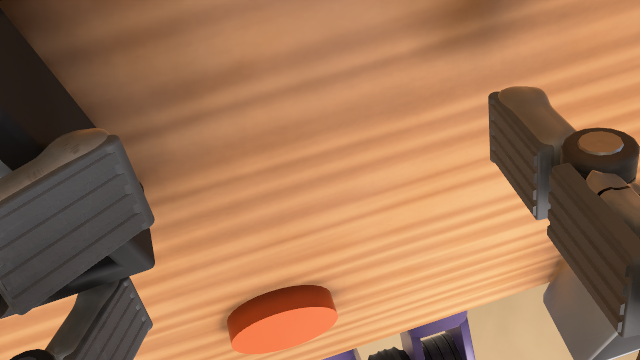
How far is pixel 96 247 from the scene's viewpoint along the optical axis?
109 mm

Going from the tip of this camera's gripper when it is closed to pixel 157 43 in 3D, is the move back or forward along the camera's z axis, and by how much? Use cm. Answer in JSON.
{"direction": "back", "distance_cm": 2.1}

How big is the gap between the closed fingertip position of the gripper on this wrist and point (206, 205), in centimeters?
4.6

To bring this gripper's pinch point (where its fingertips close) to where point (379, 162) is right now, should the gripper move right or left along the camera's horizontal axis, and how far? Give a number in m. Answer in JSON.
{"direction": "right", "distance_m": 0.033}

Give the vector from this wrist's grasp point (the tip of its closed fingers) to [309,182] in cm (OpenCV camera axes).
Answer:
(0.9, 0.0, 4.5)

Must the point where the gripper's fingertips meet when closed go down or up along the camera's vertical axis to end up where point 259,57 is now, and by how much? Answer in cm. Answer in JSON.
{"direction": "up", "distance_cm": 3.1}

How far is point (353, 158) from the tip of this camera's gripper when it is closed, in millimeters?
47

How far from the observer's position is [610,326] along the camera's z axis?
30.7cm

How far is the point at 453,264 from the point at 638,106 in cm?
12.0

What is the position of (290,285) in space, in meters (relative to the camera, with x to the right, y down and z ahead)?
(-0.013, 0.047, 0.265)

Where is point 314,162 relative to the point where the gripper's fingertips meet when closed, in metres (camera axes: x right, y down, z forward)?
(0.011, -0.007, 0.036)

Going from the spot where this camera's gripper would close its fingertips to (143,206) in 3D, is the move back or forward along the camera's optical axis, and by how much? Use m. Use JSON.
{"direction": "back", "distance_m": 0.039}

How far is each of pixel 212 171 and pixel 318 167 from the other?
0.115ft

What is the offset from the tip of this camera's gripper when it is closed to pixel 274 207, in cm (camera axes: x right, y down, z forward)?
(-0.3, 0.9, 5.2)

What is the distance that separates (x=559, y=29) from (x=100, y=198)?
0.134m

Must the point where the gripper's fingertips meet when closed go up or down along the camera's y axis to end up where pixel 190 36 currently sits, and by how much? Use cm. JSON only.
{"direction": "up", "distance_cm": 3.3}

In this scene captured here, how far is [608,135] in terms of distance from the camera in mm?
124

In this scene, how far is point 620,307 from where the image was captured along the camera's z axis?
0.340 ft

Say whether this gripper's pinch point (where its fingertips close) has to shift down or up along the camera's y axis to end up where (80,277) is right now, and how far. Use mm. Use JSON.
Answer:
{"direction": "down", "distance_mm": 24}

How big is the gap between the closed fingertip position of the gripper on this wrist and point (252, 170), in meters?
0.031
